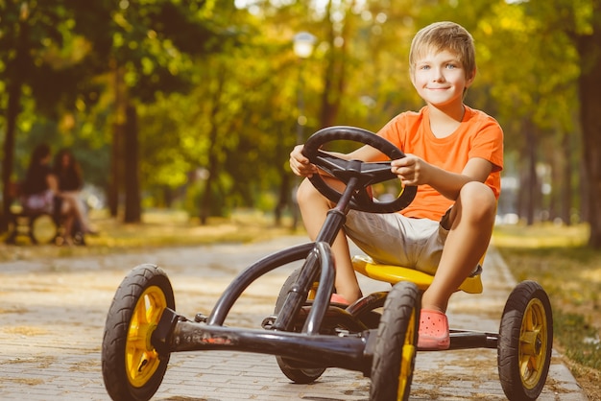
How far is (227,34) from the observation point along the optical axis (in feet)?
56.8

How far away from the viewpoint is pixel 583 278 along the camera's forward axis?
526 inches

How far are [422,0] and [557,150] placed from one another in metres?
23.8

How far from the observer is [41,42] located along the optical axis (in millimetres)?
16234

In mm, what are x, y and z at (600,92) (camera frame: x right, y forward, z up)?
(6098, 20094, 2195)

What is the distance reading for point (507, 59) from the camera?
22.8 meters

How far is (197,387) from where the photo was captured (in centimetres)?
460

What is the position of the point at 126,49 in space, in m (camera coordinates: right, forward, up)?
(-2.78, 15.76, 2.41)

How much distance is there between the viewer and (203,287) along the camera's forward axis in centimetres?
991

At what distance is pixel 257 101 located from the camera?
30.9 metres

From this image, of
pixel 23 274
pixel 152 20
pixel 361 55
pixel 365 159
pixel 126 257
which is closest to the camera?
pixel 365 159

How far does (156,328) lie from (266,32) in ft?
87.8

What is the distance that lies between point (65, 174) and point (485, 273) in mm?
6938

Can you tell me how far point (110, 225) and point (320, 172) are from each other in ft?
70.3

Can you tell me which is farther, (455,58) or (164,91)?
(164,91)

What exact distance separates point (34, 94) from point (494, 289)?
1053 centimetres

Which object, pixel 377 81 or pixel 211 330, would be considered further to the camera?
pixel 377 81

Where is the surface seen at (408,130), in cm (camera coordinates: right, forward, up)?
(52, 480, 34)

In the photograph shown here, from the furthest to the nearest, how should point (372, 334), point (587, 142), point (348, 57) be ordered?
point (348, 57)
point (587, 142)
point (372, 334)

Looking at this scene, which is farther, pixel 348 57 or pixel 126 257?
pixel 348 57

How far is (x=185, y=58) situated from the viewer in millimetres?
17984

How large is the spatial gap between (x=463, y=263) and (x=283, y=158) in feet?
87.7

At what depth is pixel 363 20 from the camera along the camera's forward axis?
28.8 meters
